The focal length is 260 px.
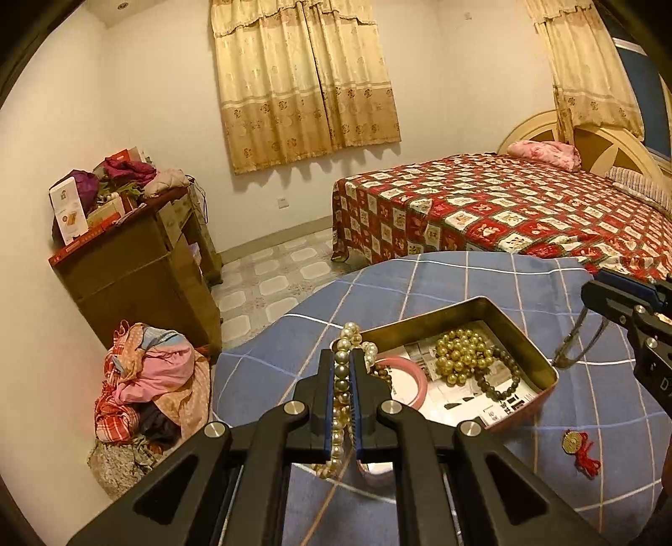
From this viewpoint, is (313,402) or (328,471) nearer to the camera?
(313,402)

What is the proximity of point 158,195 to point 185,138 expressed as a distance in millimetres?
865

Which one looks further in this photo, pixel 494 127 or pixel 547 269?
pixel 494 127

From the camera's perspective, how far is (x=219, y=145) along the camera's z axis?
65.82 inches

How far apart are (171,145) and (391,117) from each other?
6.370 feet

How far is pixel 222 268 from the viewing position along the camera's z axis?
6.838 feet

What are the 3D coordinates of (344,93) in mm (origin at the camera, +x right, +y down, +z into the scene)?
(48, -1657, 1730)

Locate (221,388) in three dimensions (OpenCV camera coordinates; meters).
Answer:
(-0.156, 0.131, 0.301)

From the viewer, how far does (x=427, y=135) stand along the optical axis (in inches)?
89.25

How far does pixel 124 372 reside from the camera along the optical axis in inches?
27.47

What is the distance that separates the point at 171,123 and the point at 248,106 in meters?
0.64

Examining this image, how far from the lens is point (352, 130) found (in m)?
1.92

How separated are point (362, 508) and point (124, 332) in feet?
3.66

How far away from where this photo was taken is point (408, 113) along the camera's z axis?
207.6 cm

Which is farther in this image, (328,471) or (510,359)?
(510,359)

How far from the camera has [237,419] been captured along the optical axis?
24.6 centimetres

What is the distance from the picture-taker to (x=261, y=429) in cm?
6.2
